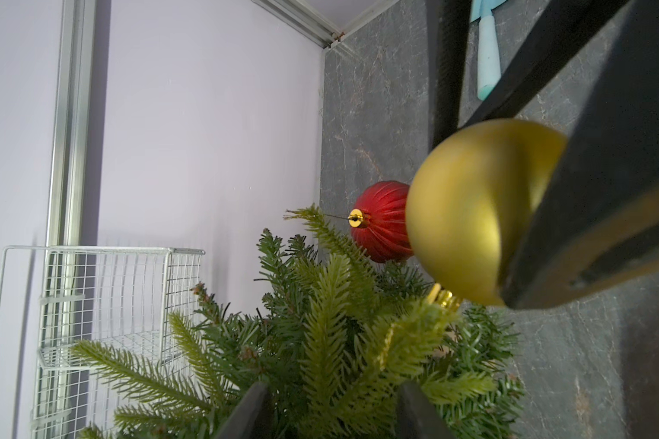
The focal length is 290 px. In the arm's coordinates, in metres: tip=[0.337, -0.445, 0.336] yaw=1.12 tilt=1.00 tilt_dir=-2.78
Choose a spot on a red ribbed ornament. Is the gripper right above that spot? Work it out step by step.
Red ribbed ornament: pixel (380, 229)
Where the gripper would land: (557, 316)
Error right in the picture ≈ -0.044 m
Error up in the picture ≈ 0.068 m
Picture right, in the arm's axes = (cos(yaw), sin(yaw)) = (cos(1.12), sin(1.12)) = (0.436, 0.900)
Picture up, in the arm's axes = (-sin(yaw), cos(yaw)) = (-0.900, 0.436)
Move = error right · picture right + error up · picture up = -0.044 · (0.436, 0.900) + 0.068 · (-0.900, 0.436) = (-0.080, -0.010) m
Target = tip + move = (0.337, -0.445) + (-0.080, -0.010) = (0.257, -0.455) m
Length of the move = √((-0.080)² + (-0.010)²) = 0.081 m
Lined up (within 0.02 m)? 0.081 ≥ 0.02, so no
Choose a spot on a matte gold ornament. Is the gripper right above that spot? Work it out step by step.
Matte gold ornament: pixel (466, 212)
Where the gripper would land: (557, 316)
Error right in the picture ≈ 0.044 m, ignoring height (the point only appears left of the landing spot because of the viewpoint)
Error up in the picture ≈ 0.052 m
Picture right, in the arm's axes = (cos(yaw), sin(yaw)) = (cos(1.12), sin(1.12)) = (0.436, 0.900)
Picture up, in the arm's axes = (-sin(yaw), cos(yaw)) = (-0.900, 0.436)
Move = error right · picture right + error up · picture up = 0.044 · (0.436, 0.900) + 0.052 · (-0.900, 0.436) = (-0.028, 0.062) m
Target = tip + move = (0.337, -0.445) + (-0.028, 0.062) = (0.309, -0.383) m
Length of the move = √((-0.028)² + 0.062²) = 0.068 m
Lined up (within 0.02 m)? 0.068 ≥ 0.02, so no
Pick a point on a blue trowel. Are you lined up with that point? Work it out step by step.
Blue trowel: pixel (488, 45)
Where the gripper would land: (557, 316)
Error right in the picture ≈ -0.033 m
Error up in the picture ≈ 0.302 m
Picture right, in the arm's axes = (cos(yaw), sin(yaw)) = (cos(1.12), sin(1.12)) = (0.436, 0.900)
Picture up, in the arm's axes = (-sin(yaw), cos(yaw)) = (-0.900, 0.436)
Move = error right · picture right + error up · picture up = -0.033 · (0.436, 0.900) + 0.302 · (-0.900, 0.436) = (-0.286, 0.102) m
Target = tip + move = (0.337, -0.445) + (-0.286, 0.102) = (0.051, -0.343) m
Length of the move = √((-0.286)² + 0.102²) = 0.304 m
Lined up (within 0.02 m)? 0.304 ≥ 0.02, so no
